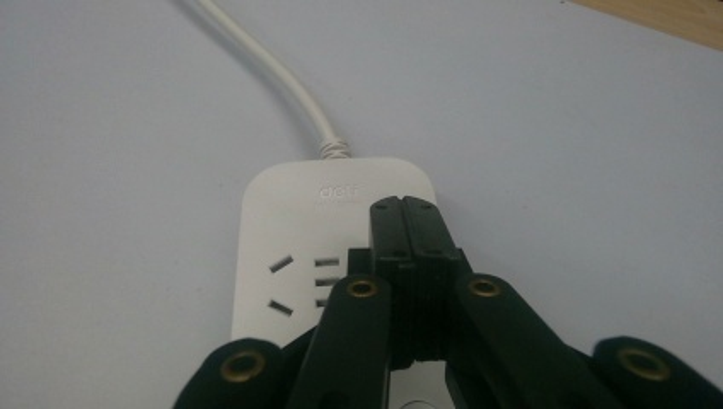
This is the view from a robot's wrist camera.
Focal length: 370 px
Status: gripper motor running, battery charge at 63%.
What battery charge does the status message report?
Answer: The battery charge is reported as 63%.
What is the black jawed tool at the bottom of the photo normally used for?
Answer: Gripping and picking things up
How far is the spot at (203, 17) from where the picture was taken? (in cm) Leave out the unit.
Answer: 21.6
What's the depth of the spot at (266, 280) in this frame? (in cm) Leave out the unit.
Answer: 11.2
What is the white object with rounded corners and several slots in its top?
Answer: It is a power strip.
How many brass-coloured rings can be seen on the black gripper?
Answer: There are four brass-coloured rings on the gripper.
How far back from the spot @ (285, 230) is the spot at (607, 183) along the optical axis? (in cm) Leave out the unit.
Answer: 5.2
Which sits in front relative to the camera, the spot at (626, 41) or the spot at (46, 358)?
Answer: spot at (46, 358)
